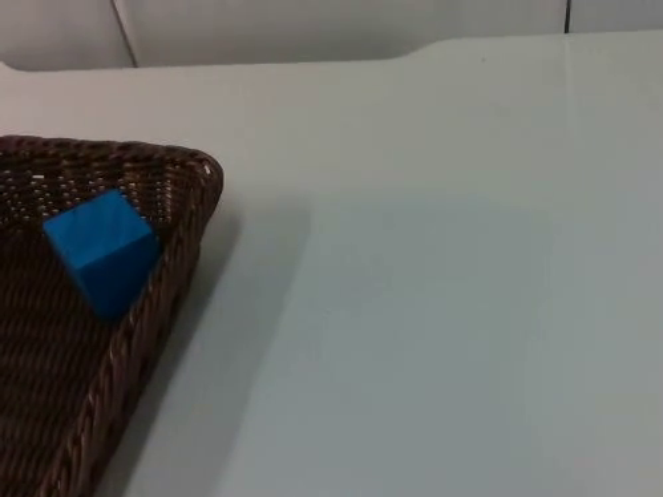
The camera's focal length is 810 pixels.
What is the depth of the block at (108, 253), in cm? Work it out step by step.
Actual size ~ 5.3 cm
Opposite edges: (72, 275), (152, 227)
Size in the image = sqrt((152 - 72)**2 + (275 - 227)**2) = 93 px
Depth = focal length * actual size / size in the image = 810 * 5.3 / 93 = 46.2 cm
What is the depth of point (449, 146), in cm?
63.2
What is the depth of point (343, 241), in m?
0.571
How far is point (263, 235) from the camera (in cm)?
57.9
